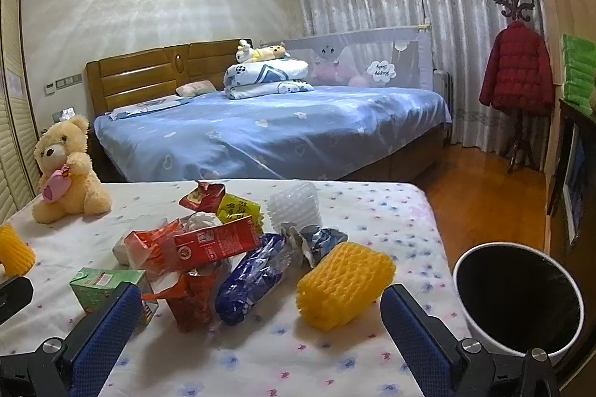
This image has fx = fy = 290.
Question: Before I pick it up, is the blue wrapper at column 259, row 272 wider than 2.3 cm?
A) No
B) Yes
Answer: B) Yes

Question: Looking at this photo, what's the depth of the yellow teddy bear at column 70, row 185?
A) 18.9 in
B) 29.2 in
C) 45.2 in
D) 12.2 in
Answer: A) 18.9 in

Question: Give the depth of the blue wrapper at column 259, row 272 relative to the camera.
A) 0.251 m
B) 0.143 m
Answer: A) 0.251 m

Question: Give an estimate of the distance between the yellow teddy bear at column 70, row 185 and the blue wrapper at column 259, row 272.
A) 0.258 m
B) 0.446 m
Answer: B) 0.446 m

